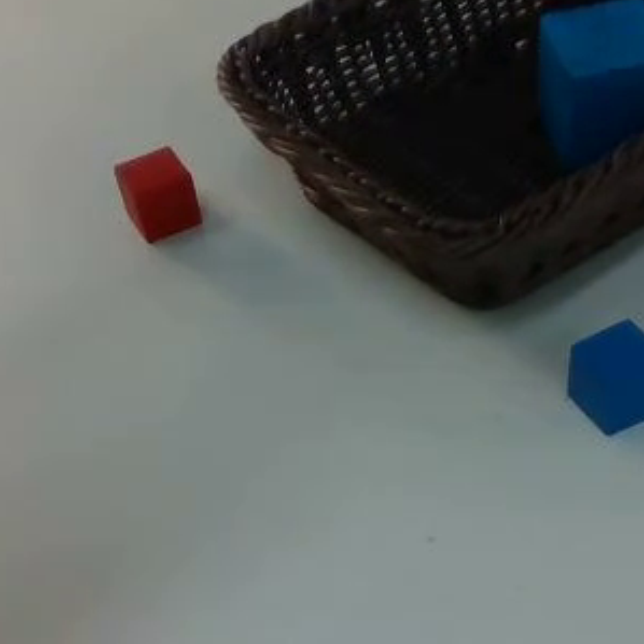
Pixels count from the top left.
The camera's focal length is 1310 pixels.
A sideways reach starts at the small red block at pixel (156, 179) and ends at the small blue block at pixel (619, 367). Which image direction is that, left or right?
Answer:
right
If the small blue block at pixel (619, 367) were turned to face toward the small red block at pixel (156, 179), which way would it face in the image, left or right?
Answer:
left
